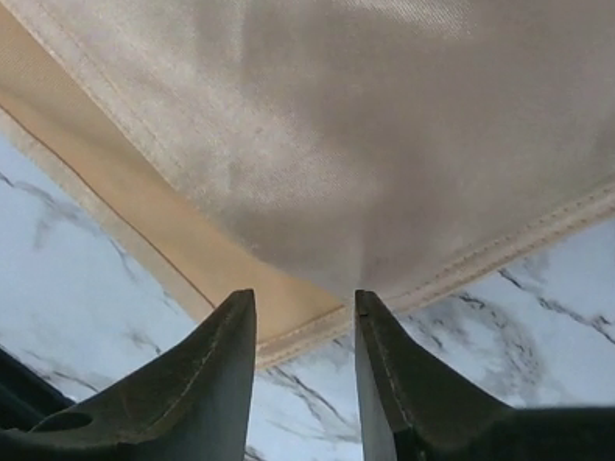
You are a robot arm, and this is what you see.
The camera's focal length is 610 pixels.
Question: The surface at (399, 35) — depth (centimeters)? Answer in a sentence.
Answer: Along the camera's viewing axis, the surface at (399, 35) is 13 cm out.

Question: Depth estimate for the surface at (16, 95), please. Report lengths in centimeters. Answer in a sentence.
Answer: The range from the camera to the surface at (16, 95) is 17 cm.

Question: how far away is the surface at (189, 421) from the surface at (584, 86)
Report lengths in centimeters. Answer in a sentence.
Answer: The actual distance between the surface at (584, 86) and the surface at (189, 421) is close to 10 cm.

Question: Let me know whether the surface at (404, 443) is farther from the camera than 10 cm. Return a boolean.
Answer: False

